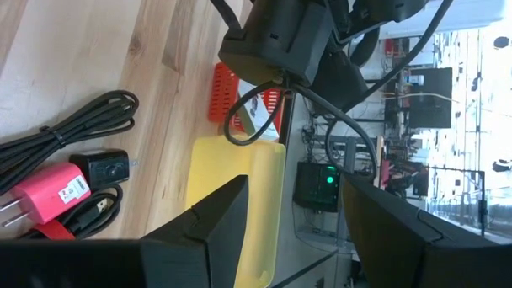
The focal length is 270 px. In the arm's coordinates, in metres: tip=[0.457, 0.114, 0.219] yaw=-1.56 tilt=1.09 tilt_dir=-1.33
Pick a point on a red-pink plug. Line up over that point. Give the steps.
Red-pink plug: pixel (55, 189)
Where the gripper would land: (38, 140)
Offset right in the picture ≈ 0.001 m
Offset up in the picture ≈ -0.037 m
Picture right, in the arm's axes = (cos(yaw), sin(yaw)) = (cos(-1.56), sin(-1.56)) = (0.011, -1.000)
Picture up, in the arm's axes = (-sin(yaw), cos(yaw)) = (1.000, 0.011)
Move = offset right · picture right + offset up · picture up = 0.001 · (0.011, -1.000) + (-0.037) · (1.000, 0.011) = (-0.037, -0.001) m
Goal = tip + move = (0.457, 0.114) + (-0.037, -0.001) = (0.420, 0.113) m
Length of the move = √((-0.037)² + (-0.001)²) = 0.037 m
Lined up already (within 0.02 m)? 0.037 ≥ 0.02, so no
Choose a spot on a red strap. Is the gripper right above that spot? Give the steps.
Red strap: pixel (53, 229)
Where the gripper would land: (38, 140)
Offset right in the picture ≈ 0.000 m
Offset up in the picture ≈ -0.072 m
Picture right, in the arm's axes = (cos(yaw), sin(yaw)) = (cos(-1.56), sin(-1.56)) = (0.011, -1.000)
Picture up, in the arm's axes = (-sin(yaw), cos(yaw)) = (1.000, 0.011)
Move = offset right · picture right + offset up · picture up = 0.000 · (0.011, -1.000) + (-0.072) · (1.000, 0.011) = (-0.072, -0.001) m
Goal = tip + move = (0.457, 0.114) + (-0.072, -0.001) = (0.385, 0.113) m
Length of the move = √((-0.072)² + (-0.001)²) = 0.072 m
Lined up (within 0.02 m)? 0.072 ≥ 0.02, so no
